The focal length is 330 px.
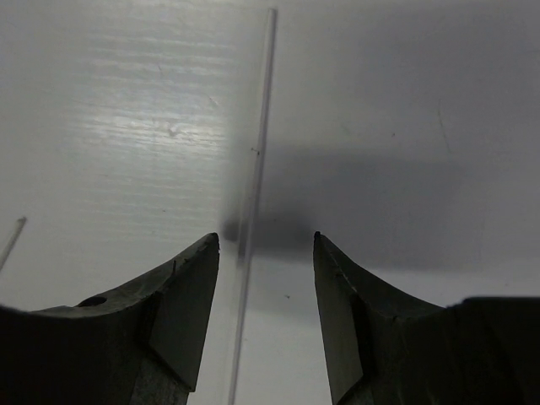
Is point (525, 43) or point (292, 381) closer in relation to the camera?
point (525, 43)

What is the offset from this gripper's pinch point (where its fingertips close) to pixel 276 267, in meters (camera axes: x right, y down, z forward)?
(0.005, 0.014, 0.014)

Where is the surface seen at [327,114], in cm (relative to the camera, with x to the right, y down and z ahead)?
(2.0, -3.3, 12.8)

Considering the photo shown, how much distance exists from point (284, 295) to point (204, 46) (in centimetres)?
12.1

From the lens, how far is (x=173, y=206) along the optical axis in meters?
0.152

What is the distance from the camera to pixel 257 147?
0.446 ft

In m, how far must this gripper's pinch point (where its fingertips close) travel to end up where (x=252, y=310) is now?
0.051

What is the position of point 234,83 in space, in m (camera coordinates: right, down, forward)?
(-0.016, -0.044, 0.125)

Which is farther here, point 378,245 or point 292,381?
point 292,381

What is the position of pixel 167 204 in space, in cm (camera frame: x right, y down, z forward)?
(-5.0, 0.2, 15.2)

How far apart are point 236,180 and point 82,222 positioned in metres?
0.082

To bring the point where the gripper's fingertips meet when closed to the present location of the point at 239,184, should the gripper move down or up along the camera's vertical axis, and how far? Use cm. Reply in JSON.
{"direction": "up", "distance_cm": 2.6}

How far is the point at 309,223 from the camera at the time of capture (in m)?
0.150

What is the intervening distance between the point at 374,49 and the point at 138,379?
0.394 feet

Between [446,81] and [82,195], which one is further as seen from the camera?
[82,195]

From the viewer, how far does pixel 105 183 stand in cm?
15.0

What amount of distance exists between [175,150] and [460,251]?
0.441 ft

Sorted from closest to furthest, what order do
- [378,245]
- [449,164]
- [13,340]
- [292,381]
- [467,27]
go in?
[13,340] < [467,27] < [449,164] < [378,245] < [292,381]

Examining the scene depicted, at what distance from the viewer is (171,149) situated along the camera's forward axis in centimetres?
14.0

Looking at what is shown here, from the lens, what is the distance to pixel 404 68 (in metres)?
0.118

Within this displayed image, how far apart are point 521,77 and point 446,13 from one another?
3.6cm

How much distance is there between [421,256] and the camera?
153 millimetres

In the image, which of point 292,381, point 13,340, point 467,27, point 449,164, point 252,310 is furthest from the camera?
point 292,381

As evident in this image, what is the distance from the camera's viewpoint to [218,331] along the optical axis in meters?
0.188

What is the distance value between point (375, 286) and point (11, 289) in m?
0.207

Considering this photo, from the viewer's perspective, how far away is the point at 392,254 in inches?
6.07

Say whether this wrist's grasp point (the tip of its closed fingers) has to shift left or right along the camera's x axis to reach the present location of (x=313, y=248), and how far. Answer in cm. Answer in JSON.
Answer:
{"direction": "right", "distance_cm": 2.2}
